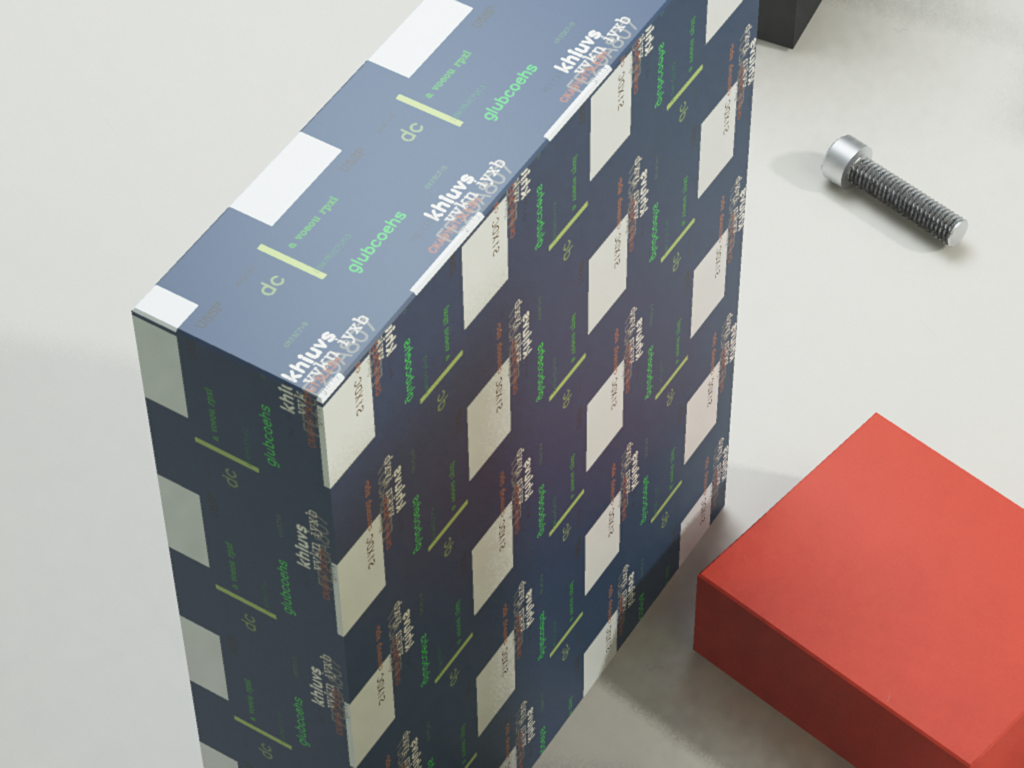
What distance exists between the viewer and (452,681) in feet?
2.929

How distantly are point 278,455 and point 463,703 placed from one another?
0.173 metres

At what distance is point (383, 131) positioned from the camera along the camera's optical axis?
2.592 ft

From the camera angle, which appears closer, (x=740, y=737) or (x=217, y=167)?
(x=740, y=737)

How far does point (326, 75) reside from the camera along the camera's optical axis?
120.4 centimetres

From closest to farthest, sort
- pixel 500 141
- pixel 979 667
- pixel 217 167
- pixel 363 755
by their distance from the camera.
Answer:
pixel 500 141, pixel 363 755, pixel 979 667, pixel 217 167

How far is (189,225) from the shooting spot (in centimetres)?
115.3

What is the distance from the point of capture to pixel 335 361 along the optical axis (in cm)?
73.9

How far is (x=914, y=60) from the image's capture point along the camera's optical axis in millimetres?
1206

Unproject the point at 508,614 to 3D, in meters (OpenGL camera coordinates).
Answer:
(-0.001, -0.069, -0.911)

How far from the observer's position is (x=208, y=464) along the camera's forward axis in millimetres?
782

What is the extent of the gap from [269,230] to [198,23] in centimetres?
47.3

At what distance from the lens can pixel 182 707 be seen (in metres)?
1.011

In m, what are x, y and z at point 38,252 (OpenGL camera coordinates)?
(-0.177, 0.049, -1.144)

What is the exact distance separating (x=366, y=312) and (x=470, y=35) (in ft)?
0.333

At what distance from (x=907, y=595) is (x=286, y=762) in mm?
225

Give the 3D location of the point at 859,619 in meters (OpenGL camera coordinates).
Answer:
(0.111, -0.075, -0.978)

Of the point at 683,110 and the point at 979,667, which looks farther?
the point at 979,667

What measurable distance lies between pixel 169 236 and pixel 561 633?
0.271 metres

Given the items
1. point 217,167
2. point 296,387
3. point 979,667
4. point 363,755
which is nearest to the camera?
point 296,387

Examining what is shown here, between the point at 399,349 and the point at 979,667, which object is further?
the point at 979,667

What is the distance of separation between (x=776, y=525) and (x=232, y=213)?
293 millimetres

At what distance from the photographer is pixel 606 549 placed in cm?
96.7
